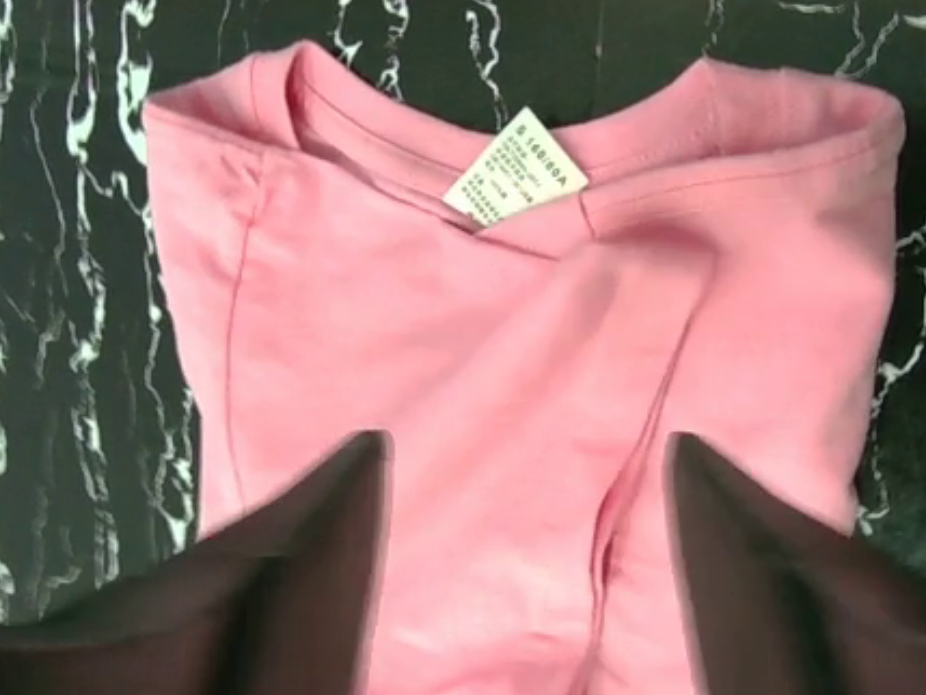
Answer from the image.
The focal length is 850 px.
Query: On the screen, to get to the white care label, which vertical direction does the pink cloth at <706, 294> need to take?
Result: Up
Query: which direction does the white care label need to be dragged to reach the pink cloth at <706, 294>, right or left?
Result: Right
